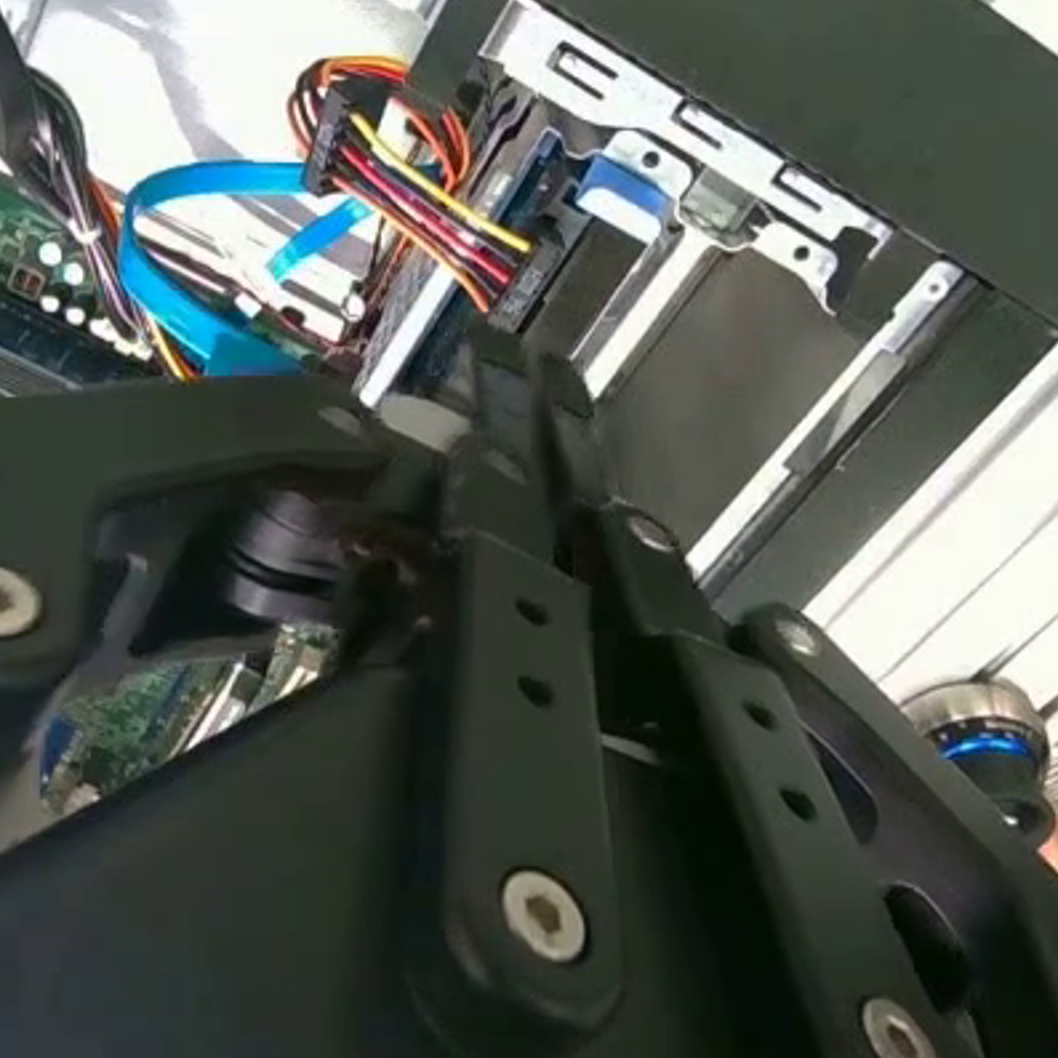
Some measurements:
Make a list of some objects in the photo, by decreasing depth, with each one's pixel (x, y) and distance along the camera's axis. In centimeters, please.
green circuit board: [121, 734], 47.7 cm
blue flat cable: [323, 233], 29.9 cm
multicolored wire bundle: [419, 201], 20.8 cm
blue flat cable: [222, 347], 18.1 cm

